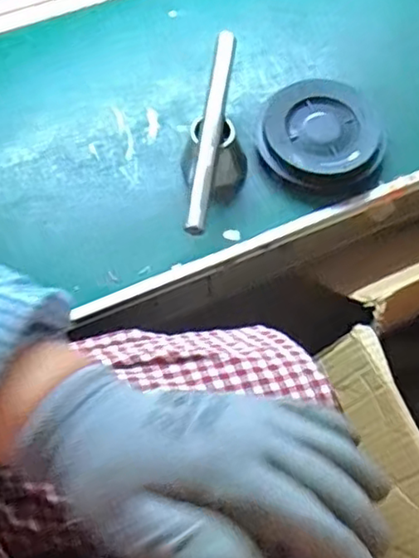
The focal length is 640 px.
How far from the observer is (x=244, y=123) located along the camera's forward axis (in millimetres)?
622

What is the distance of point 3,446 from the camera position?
286mm

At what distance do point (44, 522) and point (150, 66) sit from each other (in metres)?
0.46

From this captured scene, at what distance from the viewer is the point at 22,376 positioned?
0.950ft

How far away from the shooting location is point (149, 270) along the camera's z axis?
0.57 m

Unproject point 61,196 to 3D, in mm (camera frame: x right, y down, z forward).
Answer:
(-136, -76, 604)

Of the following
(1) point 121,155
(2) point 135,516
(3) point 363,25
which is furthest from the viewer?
(3) point 363,25

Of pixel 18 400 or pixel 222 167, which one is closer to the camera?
pixel 18 400

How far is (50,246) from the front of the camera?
0.59 m

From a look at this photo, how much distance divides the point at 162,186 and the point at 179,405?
344 millimetres

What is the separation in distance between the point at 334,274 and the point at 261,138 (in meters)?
0.23

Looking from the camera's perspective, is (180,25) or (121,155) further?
(180,25)

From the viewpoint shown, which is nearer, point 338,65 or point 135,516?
point 135,516

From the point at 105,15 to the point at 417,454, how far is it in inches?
21.39

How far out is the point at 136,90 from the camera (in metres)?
0.66

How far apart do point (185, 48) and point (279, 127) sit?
14.6cm

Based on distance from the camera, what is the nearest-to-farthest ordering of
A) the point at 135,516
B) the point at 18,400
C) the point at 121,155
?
the point at 135,516 < the point at 18,400 < the point at 121,155

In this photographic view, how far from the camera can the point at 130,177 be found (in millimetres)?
613

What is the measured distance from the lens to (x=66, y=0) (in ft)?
2.29

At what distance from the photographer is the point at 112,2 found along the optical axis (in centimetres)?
70.1

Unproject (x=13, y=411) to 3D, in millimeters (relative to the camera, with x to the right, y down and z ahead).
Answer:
(-85, 58, 284)

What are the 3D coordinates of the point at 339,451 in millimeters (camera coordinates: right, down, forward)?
(63, 83, 303)

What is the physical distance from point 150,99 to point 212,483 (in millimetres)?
476
